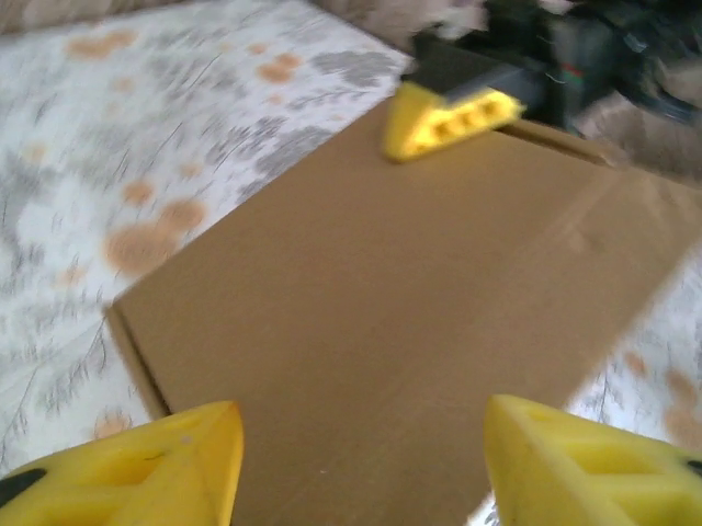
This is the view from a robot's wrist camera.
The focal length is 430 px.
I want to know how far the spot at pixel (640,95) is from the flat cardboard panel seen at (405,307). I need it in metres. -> Roughly 0.191 metres.
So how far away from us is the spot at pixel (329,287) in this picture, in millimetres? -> Roughly 175 millimetres.
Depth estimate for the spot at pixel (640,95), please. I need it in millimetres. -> Roughly 232 millimetres.
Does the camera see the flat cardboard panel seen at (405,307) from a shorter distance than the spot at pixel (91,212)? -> Yes.
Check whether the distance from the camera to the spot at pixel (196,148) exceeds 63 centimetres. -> No.
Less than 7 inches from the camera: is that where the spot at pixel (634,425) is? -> No.
